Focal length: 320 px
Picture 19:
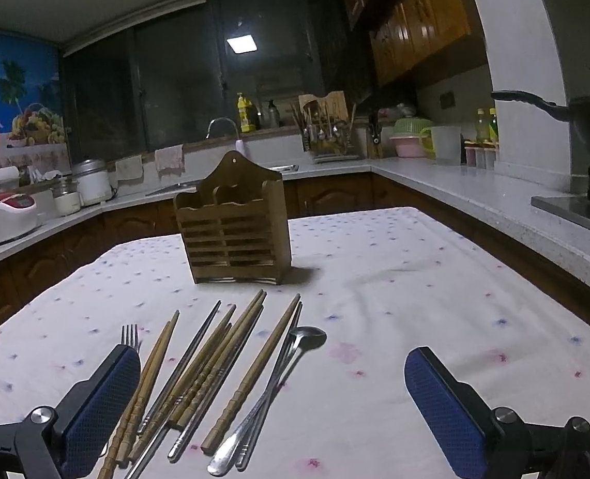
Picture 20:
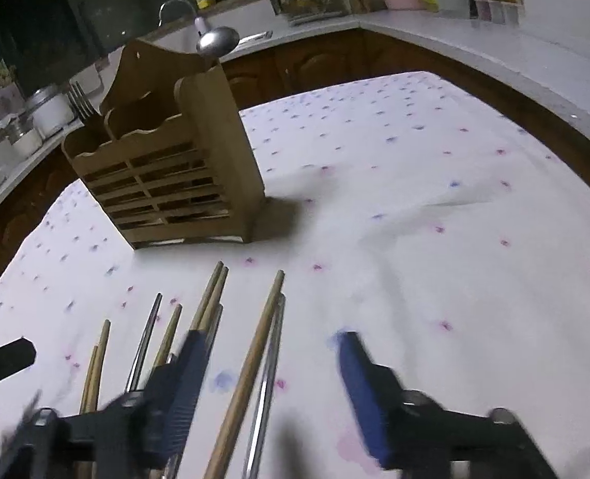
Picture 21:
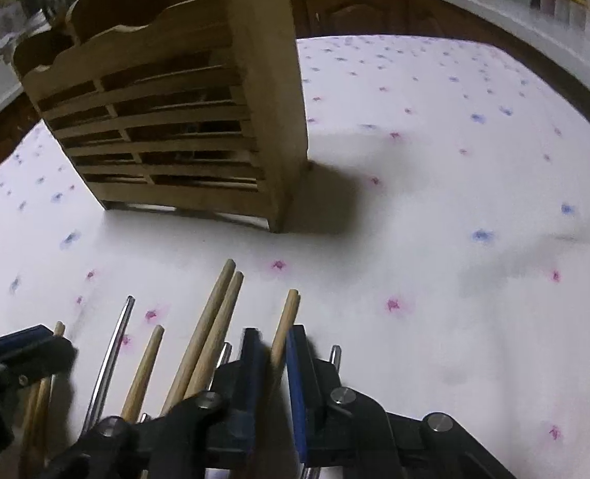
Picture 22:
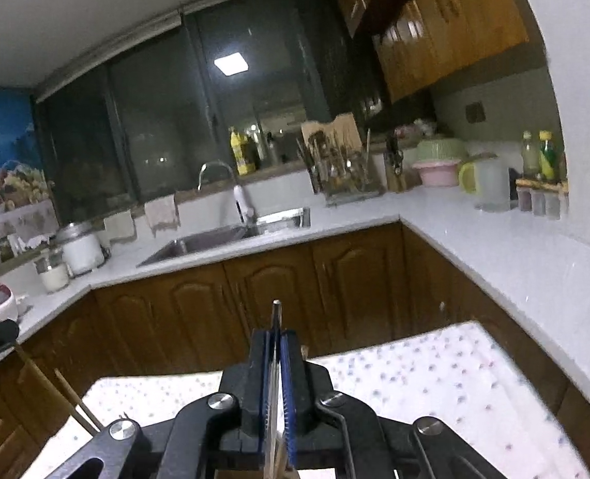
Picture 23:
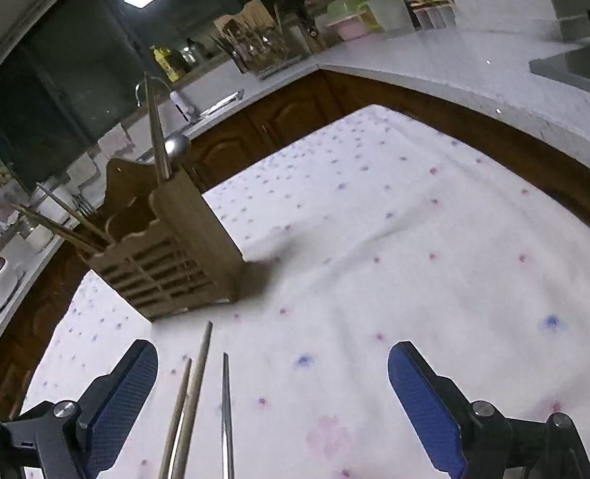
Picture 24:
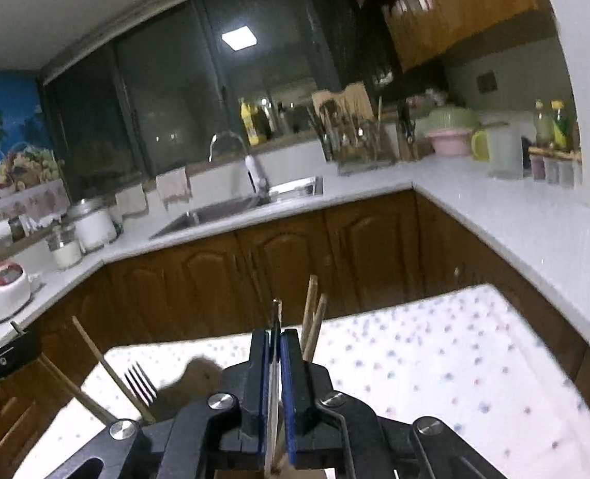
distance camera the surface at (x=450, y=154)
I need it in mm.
1341mm
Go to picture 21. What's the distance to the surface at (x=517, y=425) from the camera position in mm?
85mm
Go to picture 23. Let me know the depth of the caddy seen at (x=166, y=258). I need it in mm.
290mm
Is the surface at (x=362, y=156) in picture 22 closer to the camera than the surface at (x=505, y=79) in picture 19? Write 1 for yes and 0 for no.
0
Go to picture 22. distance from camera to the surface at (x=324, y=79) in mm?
1701mm
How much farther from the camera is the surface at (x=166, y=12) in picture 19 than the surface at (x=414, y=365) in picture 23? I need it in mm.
1689mm
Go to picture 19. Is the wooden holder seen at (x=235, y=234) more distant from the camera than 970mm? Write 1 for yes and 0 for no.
0
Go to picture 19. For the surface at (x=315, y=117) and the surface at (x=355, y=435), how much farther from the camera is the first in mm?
1532mm
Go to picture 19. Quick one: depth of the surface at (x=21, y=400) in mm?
198mm
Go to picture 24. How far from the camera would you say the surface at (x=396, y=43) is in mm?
1423mm
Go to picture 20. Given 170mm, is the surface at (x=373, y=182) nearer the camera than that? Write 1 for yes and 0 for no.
0
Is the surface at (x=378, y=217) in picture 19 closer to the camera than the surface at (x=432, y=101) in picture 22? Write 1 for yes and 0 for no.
1
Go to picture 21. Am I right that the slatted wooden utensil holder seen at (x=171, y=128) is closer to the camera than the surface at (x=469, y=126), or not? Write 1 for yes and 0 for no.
1
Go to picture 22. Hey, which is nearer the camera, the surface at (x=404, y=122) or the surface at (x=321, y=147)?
The surface at (x=321, y=147)
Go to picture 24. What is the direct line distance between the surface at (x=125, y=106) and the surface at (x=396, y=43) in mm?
1715mm
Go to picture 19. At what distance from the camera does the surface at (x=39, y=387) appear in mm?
221mm
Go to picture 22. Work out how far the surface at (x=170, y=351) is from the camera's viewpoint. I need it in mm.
1369mm
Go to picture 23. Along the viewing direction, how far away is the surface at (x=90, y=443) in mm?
55mm
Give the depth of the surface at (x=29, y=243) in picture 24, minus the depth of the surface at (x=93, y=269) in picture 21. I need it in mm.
1187mm
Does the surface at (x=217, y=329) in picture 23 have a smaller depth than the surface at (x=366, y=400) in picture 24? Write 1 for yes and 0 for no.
1
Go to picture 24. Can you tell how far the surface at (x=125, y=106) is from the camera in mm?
1782mm
